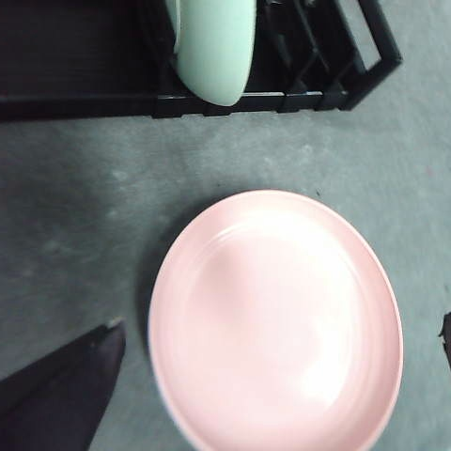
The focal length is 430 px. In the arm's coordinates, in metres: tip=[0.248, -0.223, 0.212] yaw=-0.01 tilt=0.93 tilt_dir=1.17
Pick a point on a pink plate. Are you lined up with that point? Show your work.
Pink plate: pixel (276, 345)
Going straight down, the gripper lands at: (160, 392)
Gap right in the image ~ 0.084 m
Gap up in the image ~ 0.038 m
Image right, in the arm's axes = (cos(yaw), sin(yaw)) = (cos(-0.01), sin(-0.01)) = (1.000, -0.010)
Image up, in the arm's axes = (-sin(yaw), cos(yaw)) = (0.010, 1.000)
Move = gap right * image right + gap up * image up = 0.084 * (1.000, -0.010) + 0.038 * (0.010, 1.000) = (0.084, 0.037) m
Goal = tip + move = (0.248, -0.223) + (0.084, 0.037) = (0.332, -0.186) m
Distance to move = sqrt(0.084**2 + 0.037**2) = 0.092 m
Lined up (within 0.02 m)? 0.092 >= 0.02, so no
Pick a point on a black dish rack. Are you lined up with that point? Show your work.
Black dish rack: pixel (57, 58)
Going straight down, the gripper lands at: (160, 392)
Gap right in the image ~ -0.104 m
Gap up in the image ~ 0.221 m
Image right, in the arm's axes = (cos(yaw), sin(yaw)) = (cos(-0.01), sin(-0.01)) = (1.000, -0.010)
Image up, in the arm's axes = (-sin(yaw), cos(yaw)) = (0.010, 1.000)
Move = gap right * image right + gap up * image up = -0.104 * (1.000, -0.010) + 0.221 * (0.010, 1.000) = (-0.102, 0.222) m
Goal = tip + move = (0.248, -0.223) + (-0.102, 0.222) = (0.146, -0.001) m
Distance to move = sqrt((-0.102)**2 + 0.222**2) = 0.244 m
Lined up (within 0.02 m)? 0.244 >= 0.02, so no
